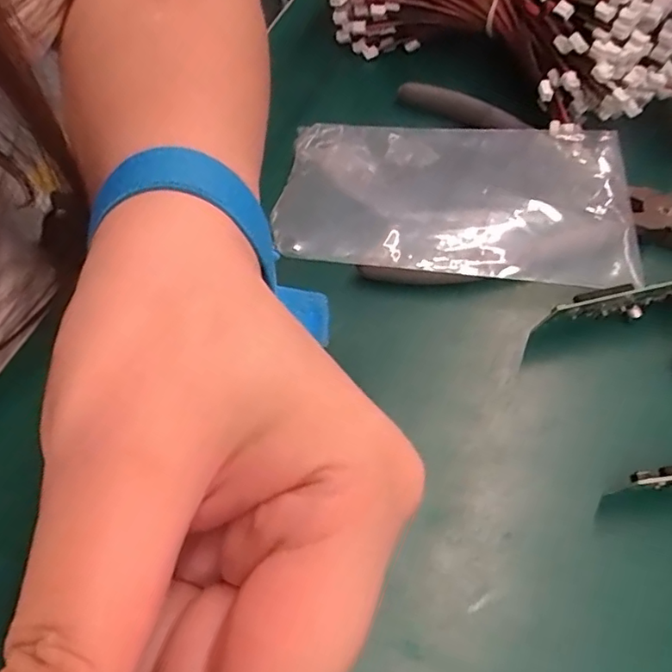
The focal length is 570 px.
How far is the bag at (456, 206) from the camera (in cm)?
23.0
